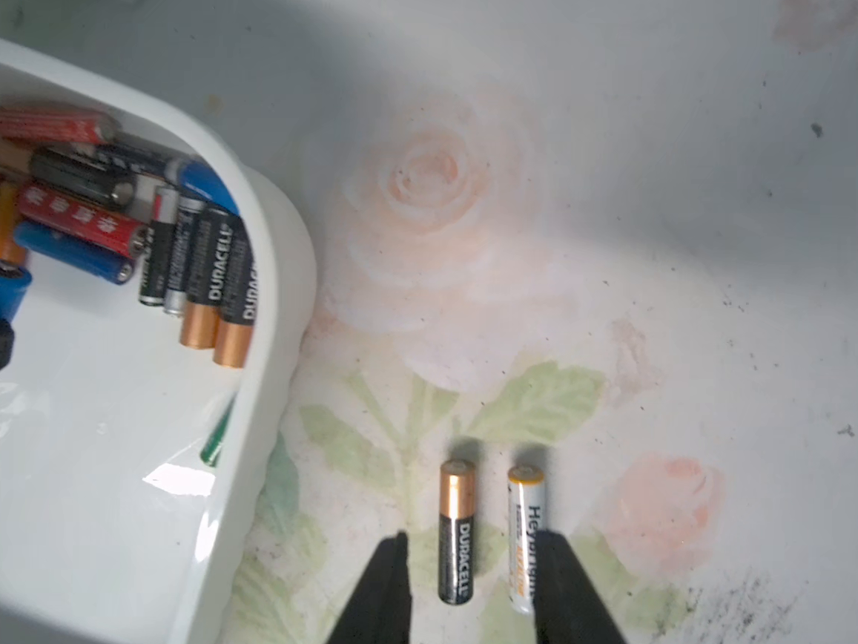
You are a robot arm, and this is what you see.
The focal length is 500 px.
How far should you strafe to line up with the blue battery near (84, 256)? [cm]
left 14.3
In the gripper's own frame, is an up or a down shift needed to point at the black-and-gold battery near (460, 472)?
down
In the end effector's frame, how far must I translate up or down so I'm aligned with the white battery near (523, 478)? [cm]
down 6.2
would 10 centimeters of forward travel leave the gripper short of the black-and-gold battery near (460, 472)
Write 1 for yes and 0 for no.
0
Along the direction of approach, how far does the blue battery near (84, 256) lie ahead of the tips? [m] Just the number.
0.107
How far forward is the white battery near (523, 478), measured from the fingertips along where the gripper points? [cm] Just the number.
7.2
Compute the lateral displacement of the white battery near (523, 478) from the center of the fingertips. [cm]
right 2.5
